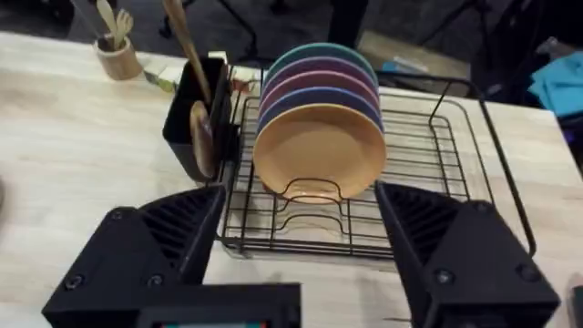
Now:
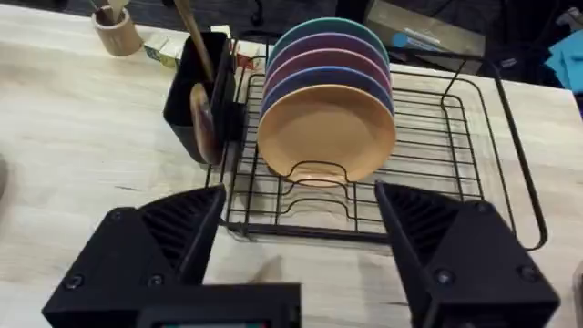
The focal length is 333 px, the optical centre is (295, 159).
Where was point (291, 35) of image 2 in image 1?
[285, 59]
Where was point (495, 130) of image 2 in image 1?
[481, 148]
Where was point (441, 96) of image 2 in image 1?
[429, 116]
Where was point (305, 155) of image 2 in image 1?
[300, 172]
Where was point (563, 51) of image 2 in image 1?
[545, 77]
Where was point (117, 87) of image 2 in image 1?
[117, 109]
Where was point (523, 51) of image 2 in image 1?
[507, 77]
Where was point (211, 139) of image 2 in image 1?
[210, 154]
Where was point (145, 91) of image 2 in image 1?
[143, 114]
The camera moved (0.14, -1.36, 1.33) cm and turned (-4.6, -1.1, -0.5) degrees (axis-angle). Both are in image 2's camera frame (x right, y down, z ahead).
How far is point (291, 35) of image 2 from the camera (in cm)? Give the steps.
Match in image 1: (285, 59)
Lens distortion: small
With the camera's turn undone = (285, 59) rotated by (4.6, 1.1, 0.5) degrees = (292, 29)
Disparity in y = 29 - 35 = -6 px, too small to triangulate
Estimated depth ≈ 42.8 cm
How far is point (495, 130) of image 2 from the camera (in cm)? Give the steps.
Match in image 1: (481, 148)
Lens distortion: small
With the camera's turn undone = (481, 148) rotated by (4.6, 1.1, 0.5) degrees = (491, 123)
Disparity in y = 123 - 130 = -7 px, too small to triangulate
Estimated depth ≈ 58.4 cm
